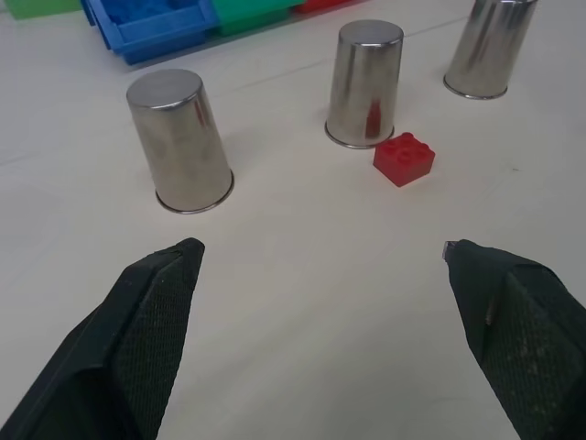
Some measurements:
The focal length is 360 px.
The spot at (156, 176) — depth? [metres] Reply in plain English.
The spot at (156, 176) has a depth from the camera of 0.25 m.
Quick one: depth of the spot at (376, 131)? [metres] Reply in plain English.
The spot at (376, 131) has a depth from the camera of 0.29 m.
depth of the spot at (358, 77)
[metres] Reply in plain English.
Measured from the camera, the spot at (358, 77) is 0.26 m away.
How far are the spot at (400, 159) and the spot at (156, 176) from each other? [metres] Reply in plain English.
Straight-line distance, the spot at (400, 159) to the spot at (156, 176): 0.17 m.
